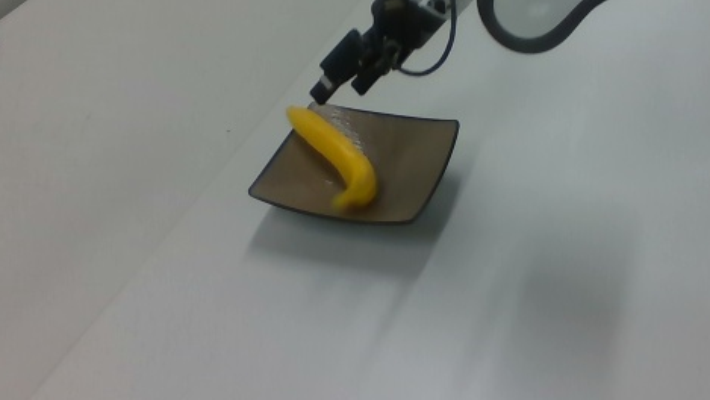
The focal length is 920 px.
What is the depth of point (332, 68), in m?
1.007
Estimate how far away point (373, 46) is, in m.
1.006
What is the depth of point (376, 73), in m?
1.108
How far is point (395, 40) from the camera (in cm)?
100.1
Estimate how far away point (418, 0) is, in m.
0.981
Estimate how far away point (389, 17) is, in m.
0.993
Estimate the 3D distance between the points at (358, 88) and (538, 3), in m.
0.336
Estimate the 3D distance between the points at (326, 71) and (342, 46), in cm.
3.5
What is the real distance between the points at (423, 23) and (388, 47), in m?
0.063
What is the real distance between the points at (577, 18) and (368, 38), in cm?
25.1
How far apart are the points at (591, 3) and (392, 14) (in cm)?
23.3
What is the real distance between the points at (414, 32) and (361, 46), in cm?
6.1
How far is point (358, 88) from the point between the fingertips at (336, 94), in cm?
4.4
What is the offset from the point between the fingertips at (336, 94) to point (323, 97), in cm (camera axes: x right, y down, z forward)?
-1.2, 0.6, -5.2
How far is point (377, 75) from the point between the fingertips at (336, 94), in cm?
5.7
